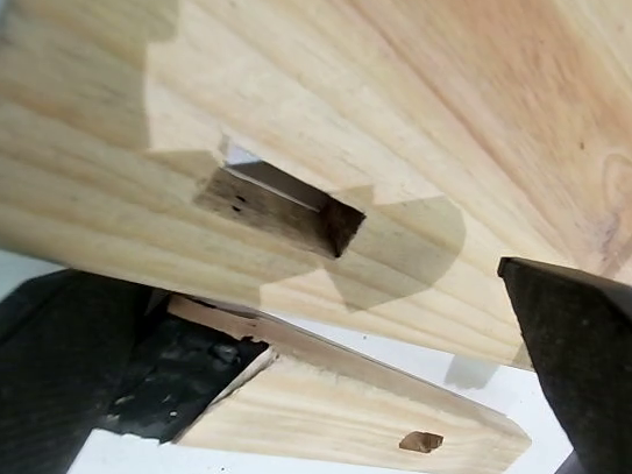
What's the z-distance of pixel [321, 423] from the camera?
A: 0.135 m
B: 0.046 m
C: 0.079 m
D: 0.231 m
A

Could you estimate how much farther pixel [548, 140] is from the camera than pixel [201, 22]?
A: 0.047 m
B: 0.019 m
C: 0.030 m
A

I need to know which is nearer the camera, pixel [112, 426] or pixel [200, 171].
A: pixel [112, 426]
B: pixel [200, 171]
B

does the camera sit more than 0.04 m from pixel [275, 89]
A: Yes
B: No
A

